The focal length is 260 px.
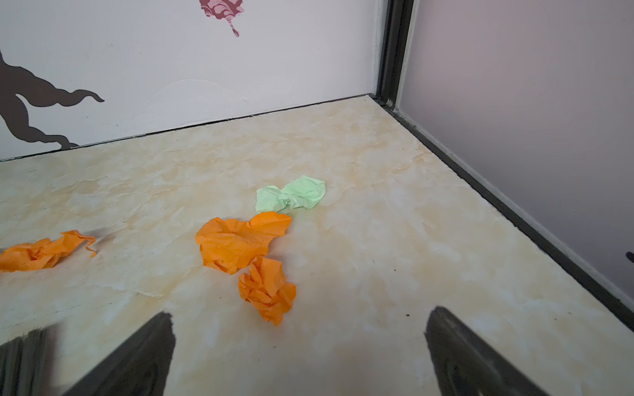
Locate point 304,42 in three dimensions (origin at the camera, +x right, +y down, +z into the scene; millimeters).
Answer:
(-23, -250, 430)

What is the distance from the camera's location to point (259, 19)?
0.390 m

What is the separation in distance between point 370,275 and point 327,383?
0.080 m

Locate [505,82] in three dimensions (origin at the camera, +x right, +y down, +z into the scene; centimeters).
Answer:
(21.5, -12.5, 30.7)

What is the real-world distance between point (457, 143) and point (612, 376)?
0.280 metres

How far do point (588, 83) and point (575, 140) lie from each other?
48 mm

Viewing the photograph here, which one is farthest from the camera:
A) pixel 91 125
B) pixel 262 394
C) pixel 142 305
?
pixel 91 125

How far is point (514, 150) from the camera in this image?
0.318 metres

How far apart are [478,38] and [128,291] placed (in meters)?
0.451

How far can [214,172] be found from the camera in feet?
1.049

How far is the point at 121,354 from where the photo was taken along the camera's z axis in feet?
0.239

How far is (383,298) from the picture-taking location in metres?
0.211

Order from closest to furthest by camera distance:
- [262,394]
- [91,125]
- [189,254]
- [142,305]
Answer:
1. [262,394]
2. [142,305]
3. [189,254]
4. [91,125]

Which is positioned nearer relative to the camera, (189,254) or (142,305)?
(142,305)

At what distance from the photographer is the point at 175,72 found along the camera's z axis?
0.394 meters

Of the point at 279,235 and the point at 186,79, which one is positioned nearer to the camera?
the point at 279,235

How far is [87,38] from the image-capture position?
33.5 cm

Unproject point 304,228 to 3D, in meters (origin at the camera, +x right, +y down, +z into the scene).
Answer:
(-0.014, 0.026, 0.259)

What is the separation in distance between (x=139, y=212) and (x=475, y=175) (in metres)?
0.424

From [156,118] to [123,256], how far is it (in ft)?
0.885

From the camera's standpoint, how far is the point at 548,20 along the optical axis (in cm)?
25.3

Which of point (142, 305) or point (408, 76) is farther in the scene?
point (408, 76)

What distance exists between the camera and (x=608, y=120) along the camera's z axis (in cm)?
23.5
